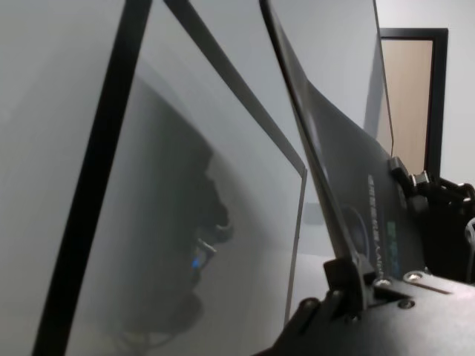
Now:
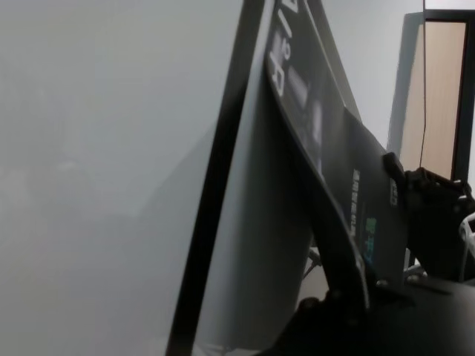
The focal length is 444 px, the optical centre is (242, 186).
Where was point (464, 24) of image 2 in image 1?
[431, 42]
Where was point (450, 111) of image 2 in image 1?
[420, 125]
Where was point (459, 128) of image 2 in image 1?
[428, 142]
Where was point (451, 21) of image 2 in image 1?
[418, 38]
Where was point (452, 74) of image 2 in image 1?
[420, 90]
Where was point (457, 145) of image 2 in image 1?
[427, 158]
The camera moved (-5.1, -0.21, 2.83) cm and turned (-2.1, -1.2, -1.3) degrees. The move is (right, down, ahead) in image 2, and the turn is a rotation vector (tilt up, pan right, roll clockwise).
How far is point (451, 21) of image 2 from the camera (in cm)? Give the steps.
Match in image 1: (418, 38)
Lens distortion: small
With the camera's turn undone = (418, 38) rotated by (2.1, 1.2, 1.3) degrees = (435, 23)
Shift in x = 435 - 451 = -16 px
Pixels from centre = 435 - 242 = 193 px
Depth = (focal length * move right - pixels from centre * move ahead) / shift = (444 * (-5.1) - 193 * 2.83) / (-16) = (-2264.4 - 546.19) / (-16) = -2810.59 / (-16) = 175.7 cm
